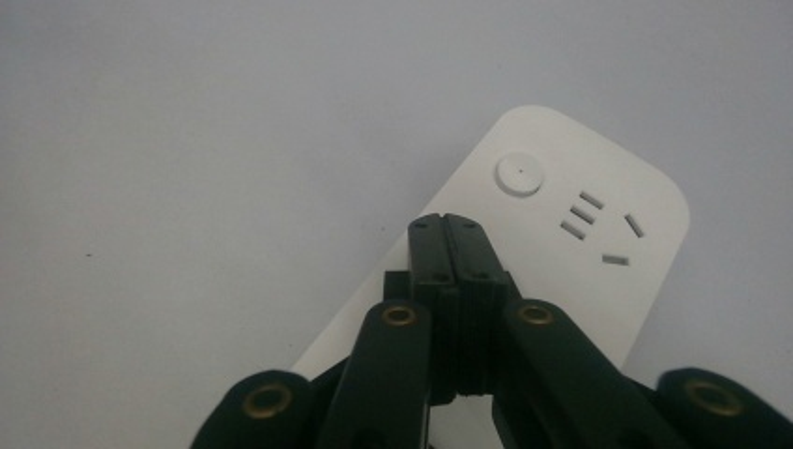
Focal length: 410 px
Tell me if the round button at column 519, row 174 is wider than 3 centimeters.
No.
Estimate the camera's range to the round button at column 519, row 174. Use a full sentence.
In this image, the depth of the round button at column 519, row 174 is roughly 12.5 centimeters.
